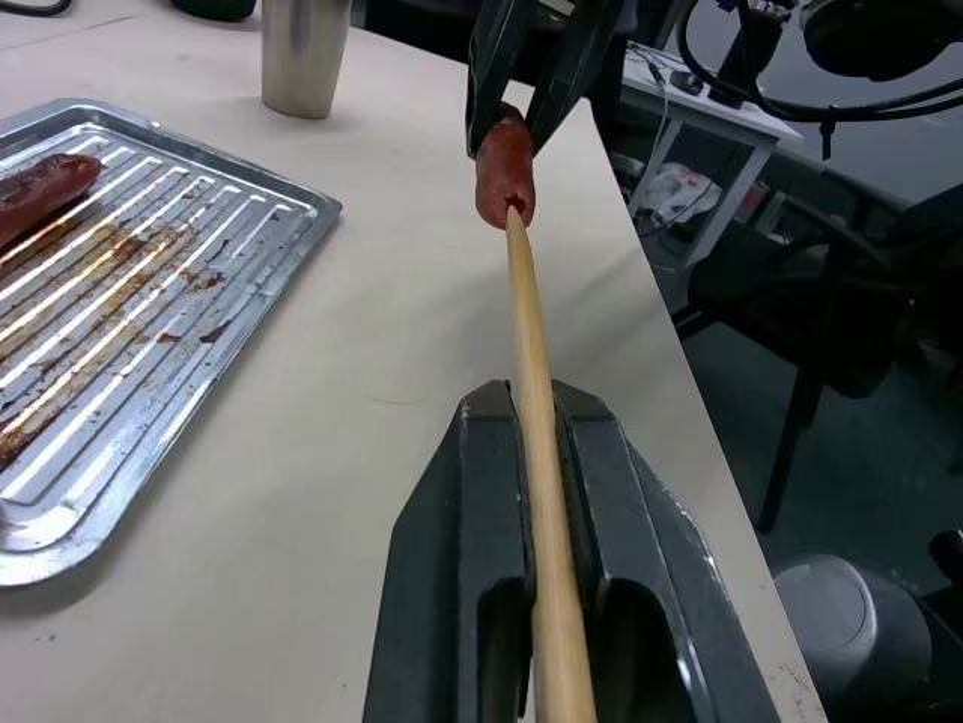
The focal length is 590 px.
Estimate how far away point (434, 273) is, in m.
0.297
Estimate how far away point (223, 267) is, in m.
0.248
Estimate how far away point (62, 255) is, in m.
0.229
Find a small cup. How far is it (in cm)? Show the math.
Pixel: (307, 56)
Edges: (262, 59), (342, 59)
Apparent span = 342 - 262 = 80 px
True span ≈ 5.3 cm
Distance = focal length * true span / apparent span = 590 * 5.3 / 80 = 39.1 cm
